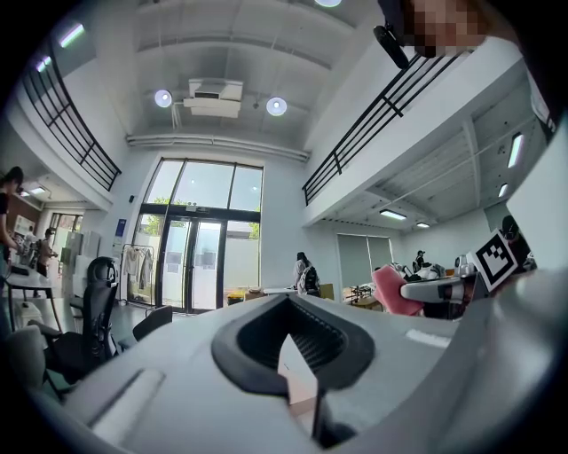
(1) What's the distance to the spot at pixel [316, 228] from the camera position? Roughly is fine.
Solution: 150in from the camera.
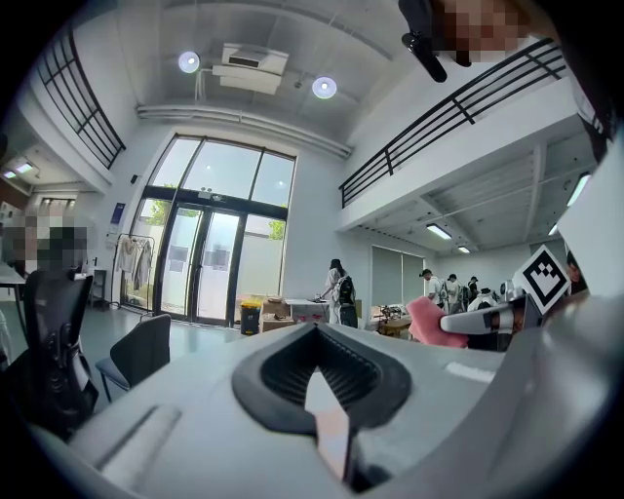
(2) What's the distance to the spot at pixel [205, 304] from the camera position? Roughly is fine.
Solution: 94in from the camera.
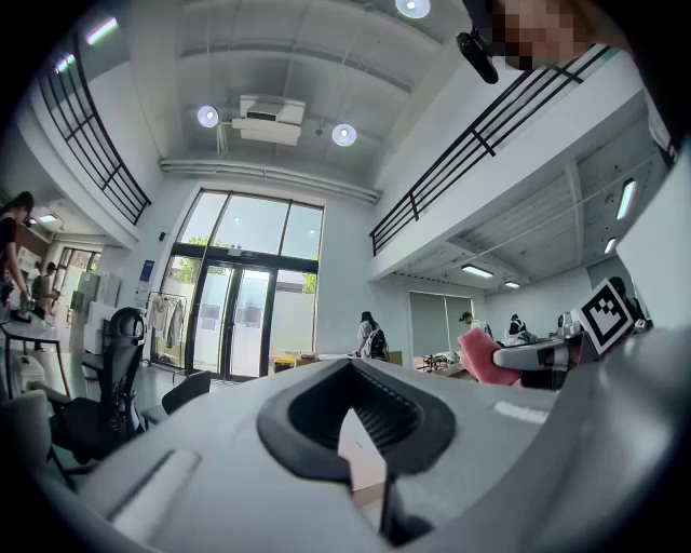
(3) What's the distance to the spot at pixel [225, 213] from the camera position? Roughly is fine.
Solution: 131in from the camera.
